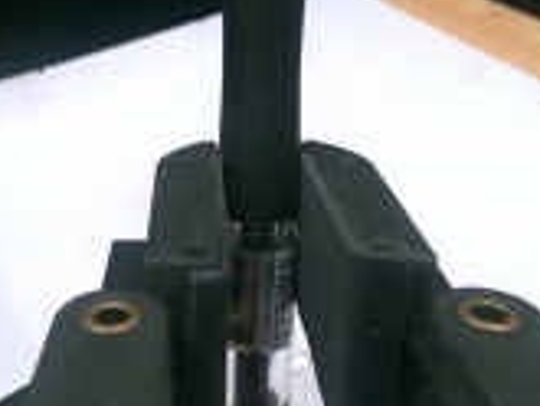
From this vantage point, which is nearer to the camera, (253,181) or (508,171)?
(253,181)

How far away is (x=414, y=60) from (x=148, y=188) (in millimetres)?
203

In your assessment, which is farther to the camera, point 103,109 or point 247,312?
point 103,109

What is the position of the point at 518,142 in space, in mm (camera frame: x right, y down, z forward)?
(129, -33, 390)

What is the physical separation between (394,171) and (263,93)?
11.30 inches

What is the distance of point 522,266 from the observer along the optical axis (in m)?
0.32

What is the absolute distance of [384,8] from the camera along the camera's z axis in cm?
52.7

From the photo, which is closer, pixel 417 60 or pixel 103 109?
pixel 103 109

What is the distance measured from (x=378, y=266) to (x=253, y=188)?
21 mm

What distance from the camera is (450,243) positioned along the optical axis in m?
0.33

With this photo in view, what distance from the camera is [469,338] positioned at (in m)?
0.07

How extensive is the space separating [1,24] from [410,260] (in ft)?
2.69

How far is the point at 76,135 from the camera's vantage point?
398 millimetres

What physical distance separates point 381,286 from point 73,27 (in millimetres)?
858

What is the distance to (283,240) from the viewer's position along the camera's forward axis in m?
0.09

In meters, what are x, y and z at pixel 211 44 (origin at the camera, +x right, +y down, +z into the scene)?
(-0.041, -0.110, 0.484)

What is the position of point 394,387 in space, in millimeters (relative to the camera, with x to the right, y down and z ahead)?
(13, 20, 80)

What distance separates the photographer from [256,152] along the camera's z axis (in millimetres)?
89

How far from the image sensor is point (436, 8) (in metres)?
0.57

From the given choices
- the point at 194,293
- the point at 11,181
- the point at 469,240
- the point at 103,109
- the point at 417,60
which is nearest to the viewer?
the point at 194,293

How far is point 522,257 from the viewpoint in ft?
1.06

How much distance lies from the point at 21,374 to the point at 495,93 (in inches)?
12.11

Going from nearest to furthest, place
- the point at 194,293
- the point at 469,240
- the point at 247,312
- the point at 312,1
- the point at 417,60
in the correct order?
1. the point at 194,293
2. the point at 247,312
3. the point at 469,240
4. the point at 417,60
5. the point at 312,1
